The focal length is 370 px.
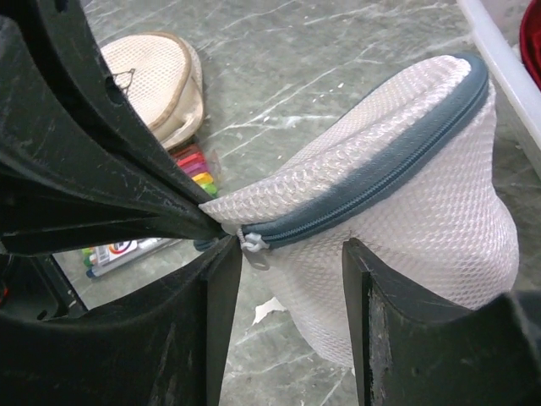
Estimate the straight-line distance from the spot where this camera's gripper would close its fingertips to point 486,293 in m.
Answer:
0.10

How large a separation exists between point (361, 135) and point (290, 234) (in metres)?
0.04

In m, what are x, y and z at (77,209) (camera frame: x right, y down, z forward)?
(-0.067, 0.002, 0.135)

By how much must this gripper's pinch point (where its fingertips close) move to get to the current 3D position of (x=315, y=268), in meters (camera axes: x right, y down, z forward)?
(0.010, 0.009, 0.002)

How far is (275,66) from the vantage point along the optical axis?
15.74 inches

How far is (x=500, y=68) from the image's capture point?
0.683 feet

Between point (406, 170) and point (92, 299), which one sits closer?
point (406, 170)

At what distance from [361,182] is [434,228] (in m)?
0.04

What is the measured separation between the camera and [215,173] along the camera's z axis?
0.36m

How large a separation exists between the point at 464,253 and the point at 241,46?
14.25 inches

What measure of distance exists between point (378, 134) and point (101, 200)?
0.295ft

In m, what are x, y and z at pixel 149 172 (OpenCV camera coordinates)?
(-0.042, -0.011, 0.133)

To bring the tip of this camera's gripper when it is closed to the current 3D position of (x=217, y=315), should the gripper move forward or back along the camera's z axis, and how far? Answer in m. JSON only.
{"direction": "back", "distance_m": 0.036}

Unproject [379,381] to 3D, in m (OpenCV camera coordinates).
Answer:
(0.024, 0.039, 0.078)

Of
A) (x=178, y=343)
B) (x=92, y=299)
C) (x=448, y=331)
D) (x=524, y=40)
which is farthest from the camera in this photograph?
(x=92, y=299)

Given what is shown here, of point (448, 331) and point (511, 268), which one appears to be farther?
point (511, 268)

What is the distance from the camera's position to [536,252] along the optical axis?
256 millimetres

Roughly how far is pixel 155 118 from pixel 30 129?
291 millimetres

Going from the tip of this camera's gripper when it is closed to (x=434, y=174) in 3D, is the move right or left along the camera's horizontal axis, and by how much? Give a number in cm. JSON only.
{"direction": "right", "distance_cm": 5.3}

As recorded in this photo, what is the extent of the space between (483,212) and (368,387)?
0.10m

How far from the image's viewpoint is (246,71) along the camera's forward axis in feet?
1.34

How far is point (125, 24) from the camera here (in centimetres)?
50.4

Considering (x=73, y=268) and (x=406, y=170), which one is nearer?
(x=406, y=170)

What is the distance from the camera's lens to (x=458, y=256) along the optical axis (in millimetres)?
148

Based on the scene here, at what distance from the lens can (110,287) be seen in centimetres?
35.4

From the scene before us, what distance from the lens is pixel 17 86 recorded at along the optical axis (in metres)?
0.08

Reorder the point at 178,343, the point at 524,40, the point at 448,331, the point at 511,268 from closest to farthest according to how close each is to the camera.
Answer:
the point at 448,331
the point at 178,343
the point at 511,268
the point at 524,40
